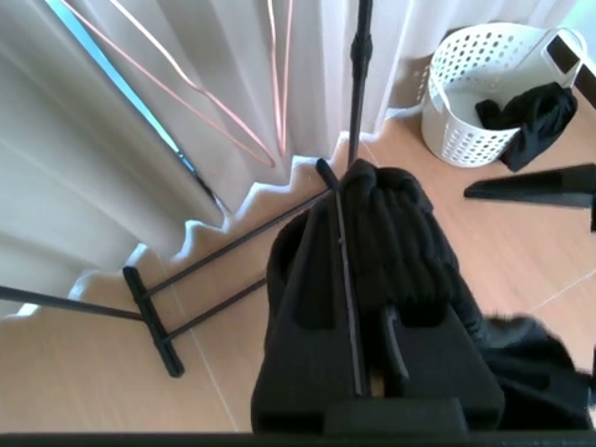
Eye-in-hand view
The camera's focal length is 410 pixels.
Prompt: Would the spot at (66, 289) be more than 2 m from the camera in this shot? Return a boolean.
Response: false

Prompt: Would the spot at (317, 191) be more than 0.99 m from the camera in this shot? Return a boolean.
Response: true

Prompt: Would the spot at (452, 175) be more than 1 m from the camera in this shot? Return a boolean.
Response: true

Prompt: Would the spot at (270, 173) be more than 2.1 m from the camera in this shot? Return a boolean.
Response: false

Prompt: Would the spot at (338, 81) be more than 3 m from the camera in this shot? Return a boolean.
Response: false

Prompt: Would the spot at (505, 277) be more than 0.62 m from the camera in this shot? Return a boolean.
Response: true

